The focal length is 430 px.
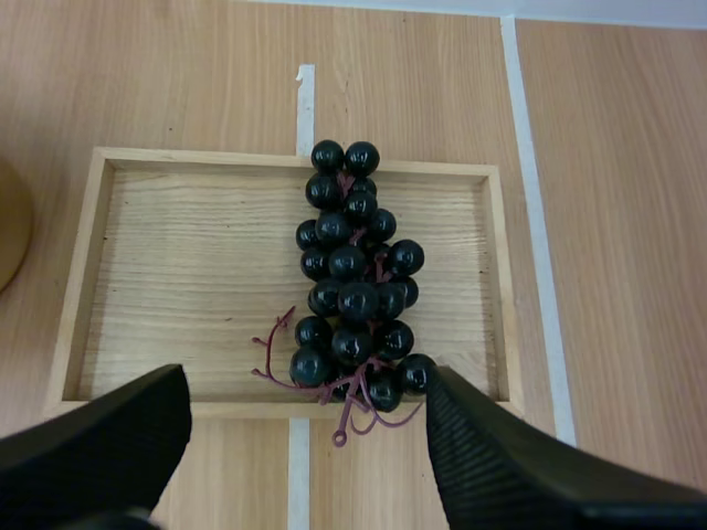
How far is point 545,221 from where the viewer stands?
30.6cm

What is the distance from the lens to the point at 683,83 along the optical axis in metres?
0.35

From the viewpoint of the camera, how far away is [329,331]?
0.24 m

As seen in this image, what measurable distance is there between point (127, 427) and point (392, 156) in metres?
0.26

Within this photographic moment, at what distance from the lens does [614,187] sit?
31.9 centimetres

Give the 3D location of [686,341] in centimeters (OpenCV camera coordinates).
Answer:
(22.5, 5.0, 29.1)

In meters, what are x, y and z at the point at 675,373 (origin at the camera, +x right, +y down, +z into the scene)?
(0.213, 0.071, 0.284)

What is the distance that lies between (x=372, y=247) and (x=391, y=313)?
0.169 ft

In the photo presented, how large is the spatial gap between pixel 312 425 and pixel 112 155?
0.681 ft

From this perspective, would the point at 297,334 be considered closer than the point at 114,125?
Yes

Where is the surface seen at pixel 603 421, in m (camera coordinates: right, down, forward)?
(0.157, 0.098, 0.271)

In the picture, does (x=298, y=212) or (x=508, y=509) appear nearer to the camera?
(x=508, y=509)

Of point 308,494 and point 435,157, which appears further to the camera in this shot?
point 435,157

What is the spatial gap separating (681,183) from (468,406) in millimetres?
339

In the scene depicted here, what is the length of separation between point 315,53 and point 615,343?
30.1 centimetres

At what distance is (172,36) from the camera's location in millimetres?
320

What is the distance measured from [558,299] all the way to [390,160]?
14.8cm

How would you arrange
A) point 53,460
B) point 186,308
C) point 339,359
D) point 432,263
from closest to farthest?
point 53,460 → point 339,359 → point 186,308 → point 432,263

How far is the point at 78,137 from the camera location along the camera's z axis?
0.29 meters

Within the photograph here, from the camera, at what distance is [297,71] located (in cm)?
32.2

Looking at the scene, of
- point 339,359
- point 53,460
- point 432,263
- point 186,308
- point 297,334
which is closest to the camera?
point 53,460

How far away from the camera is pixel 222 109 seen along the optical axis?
0.31 metres

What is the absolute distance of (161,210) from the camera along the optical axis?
0.28 m
